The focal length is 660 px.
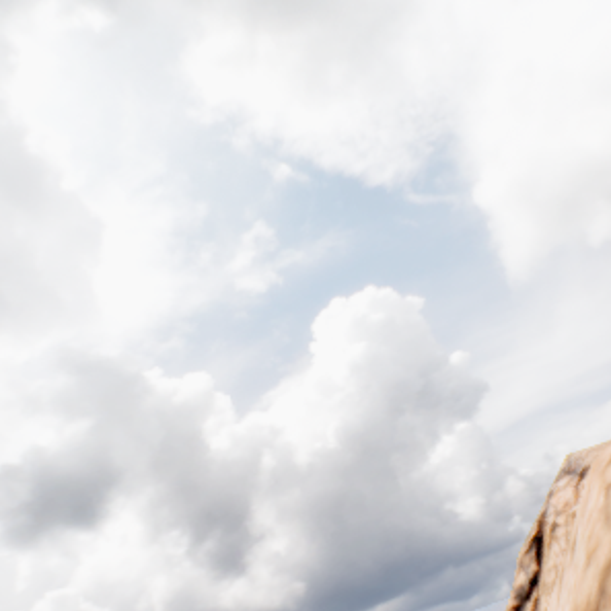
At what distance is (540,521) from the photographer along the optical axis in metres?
21.3

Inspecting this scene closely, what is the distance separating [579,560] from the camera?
8.48 ft

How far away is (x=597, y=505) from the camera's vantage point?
2.54 m

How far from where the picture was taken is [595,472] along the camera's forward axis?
2.74 m
